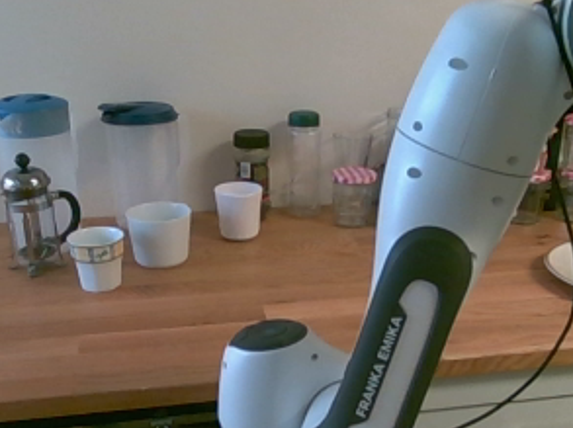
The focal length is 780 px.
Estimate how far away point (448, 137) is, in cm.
57.4
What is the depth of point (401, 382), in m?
0.587
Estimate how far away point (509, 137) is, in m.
0.568
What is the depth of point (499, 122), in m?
0.563
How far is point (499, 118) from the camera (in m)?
0.562
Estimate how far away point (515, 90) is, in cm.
55.7
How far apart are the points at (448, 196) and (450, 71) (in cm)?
9.0
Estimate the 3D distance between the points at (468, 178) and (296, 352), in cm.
20.9
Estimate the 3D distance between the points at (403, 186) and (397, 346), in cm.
12.2
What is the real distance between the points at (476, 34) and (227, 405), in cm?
36.4
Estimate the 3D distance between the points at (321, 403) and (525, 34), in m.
0.331
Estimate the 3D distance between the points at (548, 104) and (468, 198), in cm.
8.9
